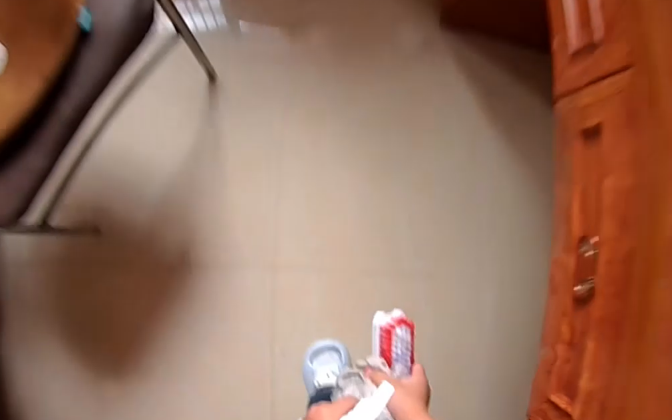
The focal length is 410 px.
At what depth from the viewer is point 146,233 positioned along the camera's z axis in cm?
101.7

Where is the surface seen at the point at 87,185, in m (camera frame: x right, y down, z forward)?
(-0.584, -0.087, 0.842)

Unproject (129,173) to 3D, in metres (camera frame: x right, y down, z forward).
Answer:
(-0.501, -0.112, 0.909)

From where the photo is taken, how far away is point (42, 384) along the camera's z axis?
1.00 metres

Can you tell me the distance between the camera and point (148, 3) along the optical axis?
0.58 metres

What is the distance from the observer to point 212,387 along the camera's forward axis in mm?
1008

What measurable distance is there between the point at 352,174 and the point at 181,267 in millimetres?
499

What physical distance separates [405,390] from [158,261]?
0.77 m

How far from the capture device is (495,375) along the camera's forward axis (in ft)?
3.03

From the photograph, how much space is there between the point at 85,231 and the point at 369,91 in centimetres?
83.6

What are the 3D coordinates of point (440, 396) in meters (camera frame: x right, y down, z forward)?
(0.268, 0.473, 0.947)

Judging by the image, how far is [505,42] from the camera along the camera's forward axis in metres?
0.97

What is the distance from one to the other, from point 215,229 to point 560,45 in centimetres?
87.7

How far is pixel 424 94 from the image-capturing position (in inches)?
40.11

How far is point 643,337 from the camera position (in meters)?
0.26

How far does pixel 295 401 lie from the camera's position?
3.246ft

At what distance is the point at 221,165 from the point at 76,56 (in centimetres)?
54.8
